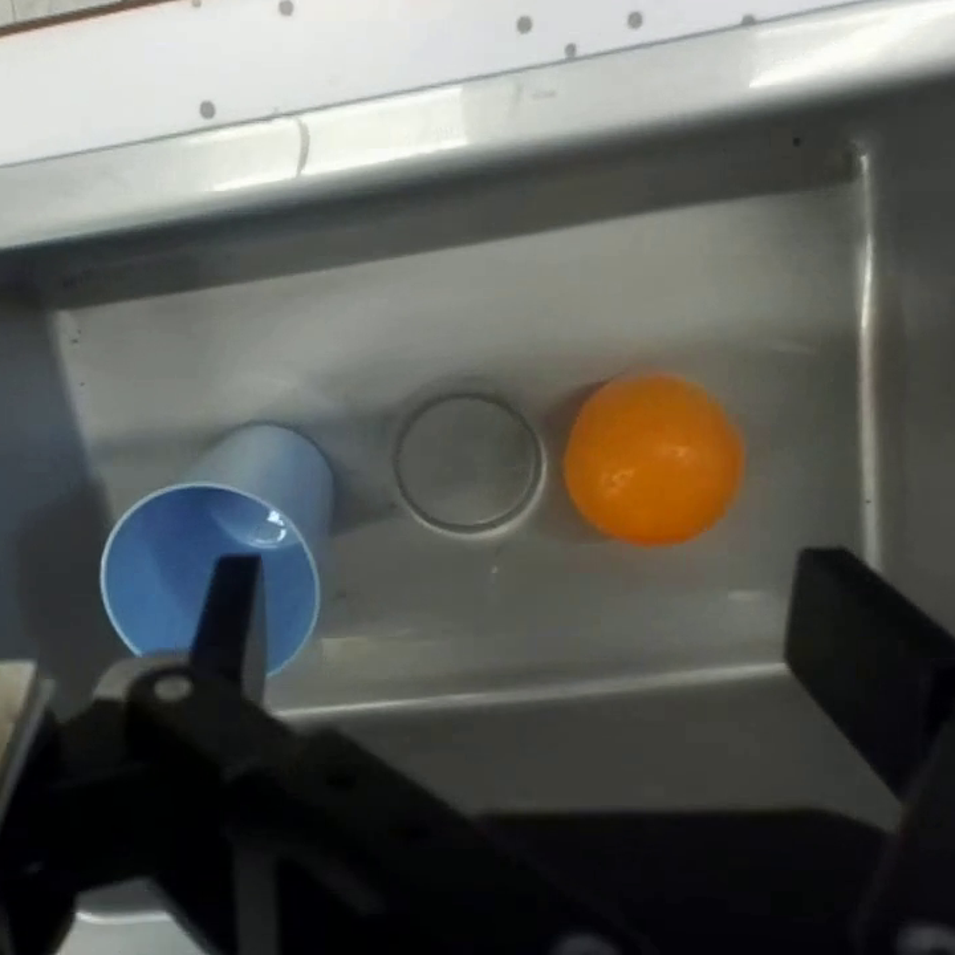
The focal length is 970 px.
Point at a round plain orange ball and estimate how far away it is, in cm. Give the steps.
Position in the image: (653, 459)
Edge pixels: (568, 436), (742, 485)
Span in pixels = sqrt((742 - 568)**2 + (485 - 436)**2) = 181 px
Real span ~ 4.0 cm
Depth = focal length * real span / span in pixels = 970 * 4.0 / 181 = 21.4 cm
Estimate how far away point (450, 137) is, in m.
0.167
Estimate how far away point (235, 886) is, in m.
0.098
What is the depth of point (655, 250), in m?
0.239
